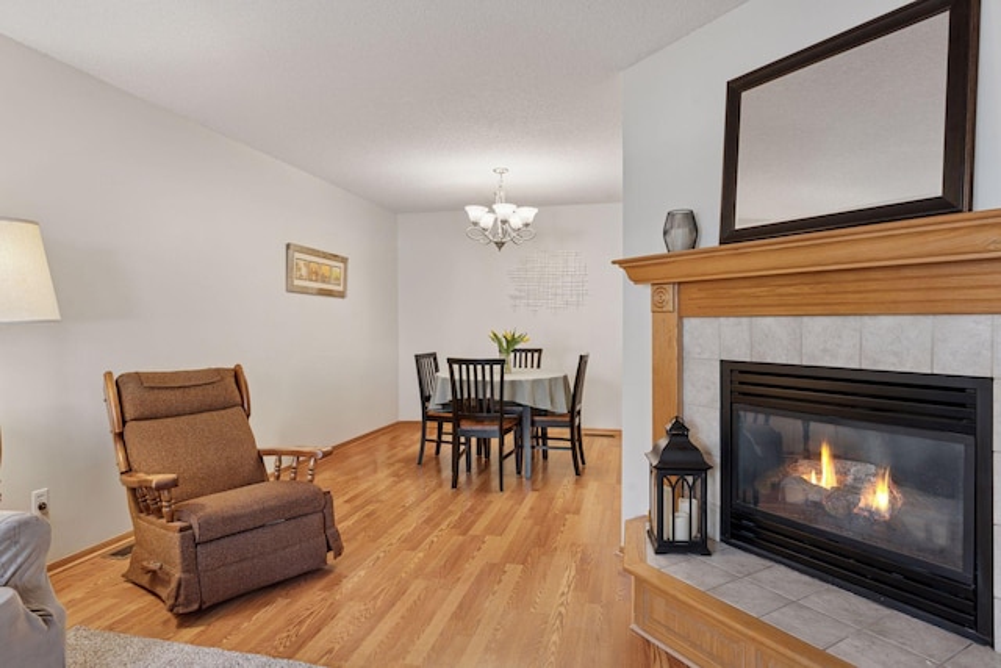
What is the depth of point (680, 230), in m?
2.508
